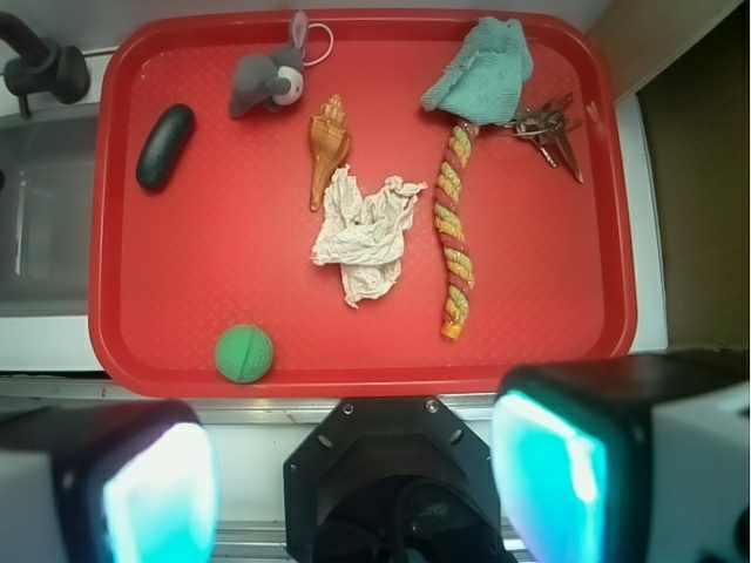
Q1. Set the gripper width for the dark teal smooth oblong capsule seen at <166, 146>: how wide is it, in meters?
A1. 0.029 meters

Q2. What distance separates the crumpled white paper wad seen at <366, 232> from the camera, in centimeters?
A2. 29.6 centimeters

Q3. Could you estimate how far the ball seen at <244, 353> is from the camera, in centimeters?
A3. 27.7 centimeters

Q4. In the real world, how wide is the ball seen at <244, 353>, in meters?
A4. 0.042 meters

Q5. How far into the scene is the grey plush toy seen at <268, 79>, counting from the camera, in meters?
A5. 0.298 meters

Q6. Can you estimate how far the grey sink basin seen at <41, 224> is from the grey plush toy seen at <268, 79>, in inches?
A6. 9.2 inches

